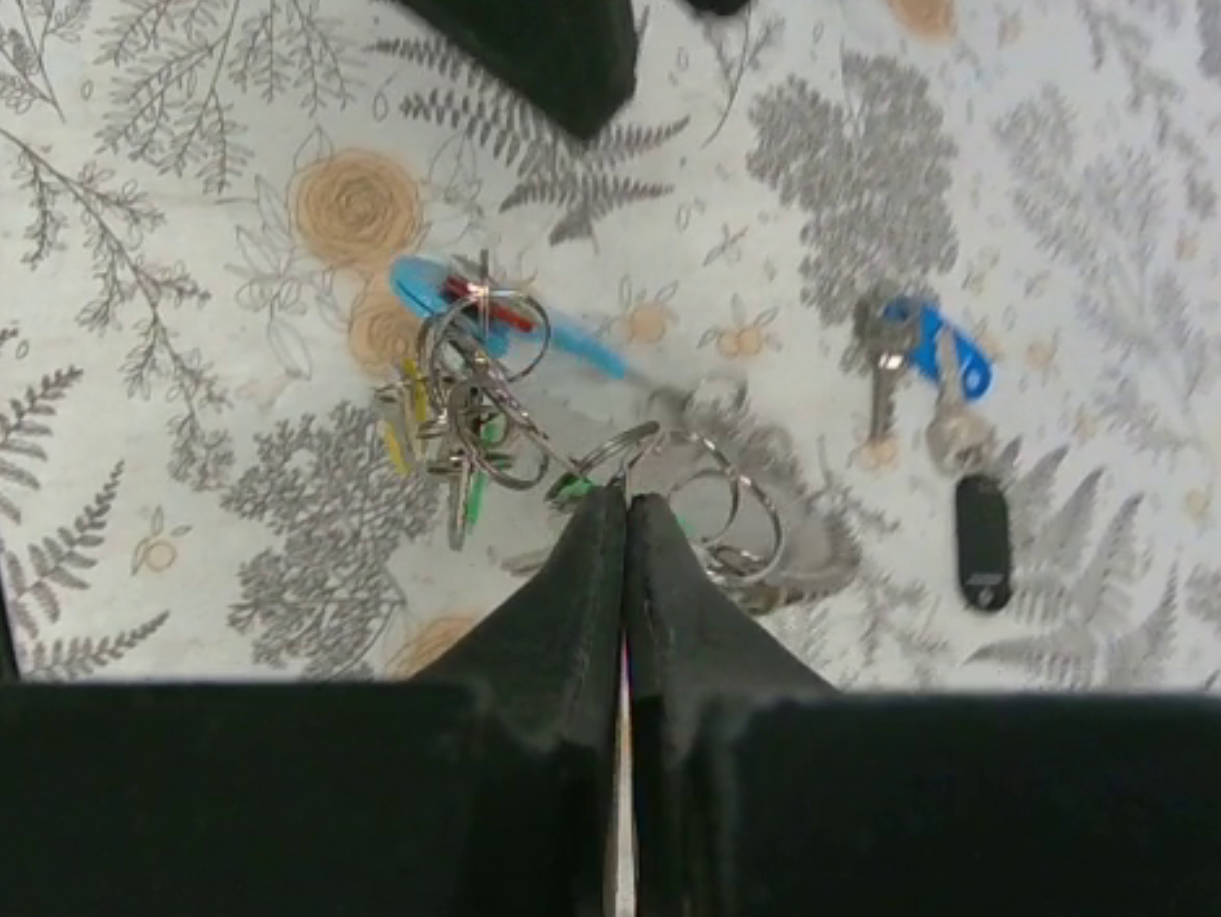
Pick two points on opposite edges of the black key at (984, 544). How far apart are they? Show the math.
Physical size ≈ 4.7 cm
Opposite edges: (984, 476), (984, 611)
Size in the image = 611 - 476 = 135 px
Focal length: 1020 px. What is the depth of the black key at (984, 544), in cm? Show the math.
Distance from the camera = focal length · physical size / size in the image = 1020 · 4.7 / 135 = 35.5 cm
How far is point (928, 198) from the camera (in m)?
0.380
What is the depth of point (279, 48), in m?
0.313
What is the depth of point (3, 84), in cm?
28.6
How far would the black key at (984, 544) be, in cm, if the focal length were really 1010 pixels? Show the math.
Distance from the camera = focal length · physical size / size in the image = 1010 · 4.7 / 135 = 35.2 cm
